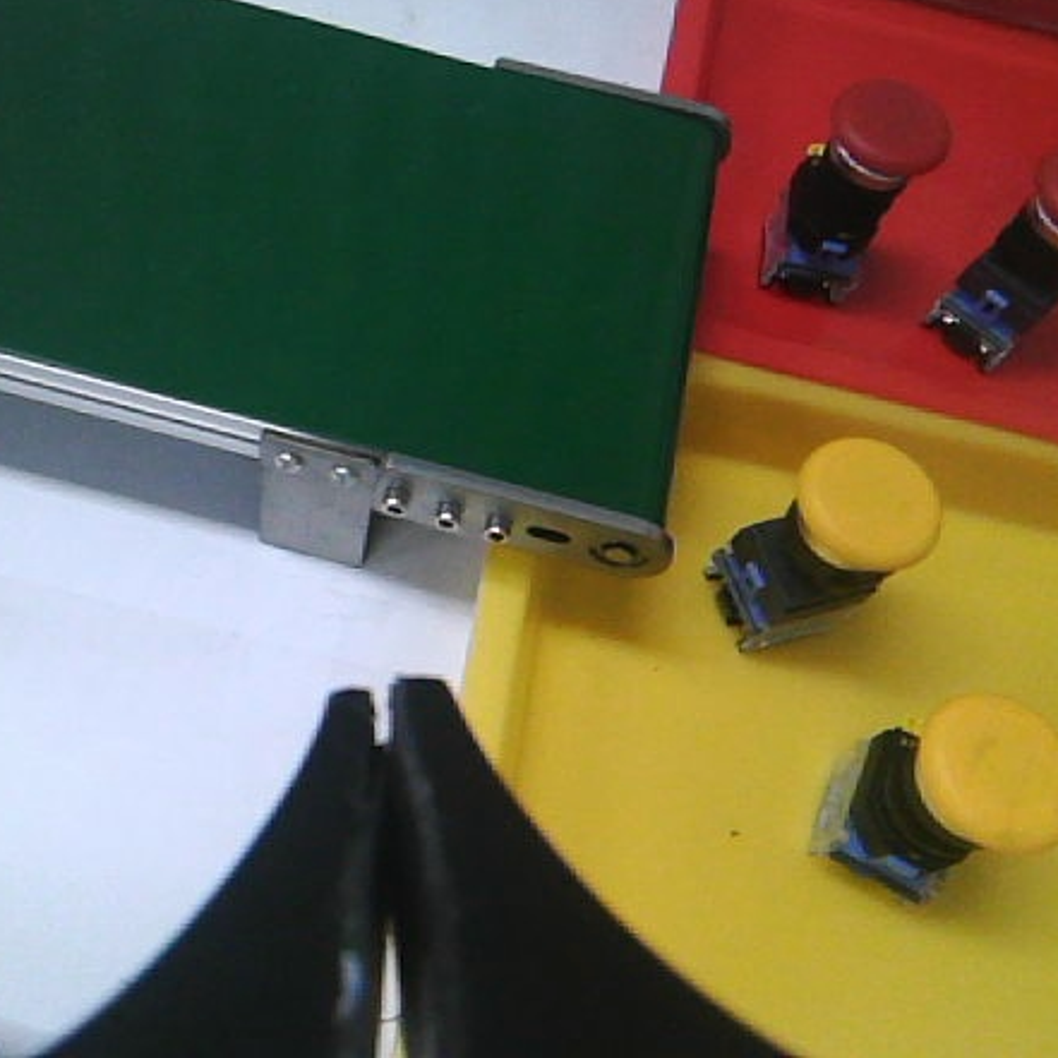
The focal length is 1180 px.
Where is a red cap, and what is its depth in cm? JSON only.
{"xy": [886, 123], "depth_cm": 37.1}
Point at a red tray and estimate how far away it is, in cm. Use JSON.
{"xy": [1025, 27], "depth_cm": 51.4}
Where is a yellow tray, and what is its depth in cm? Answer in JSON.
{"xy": [668, 756], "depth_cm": 34.6}
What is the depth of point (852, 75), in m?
0.49
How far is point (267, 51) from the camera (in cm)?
37.3
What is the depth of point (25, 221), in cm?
33.5
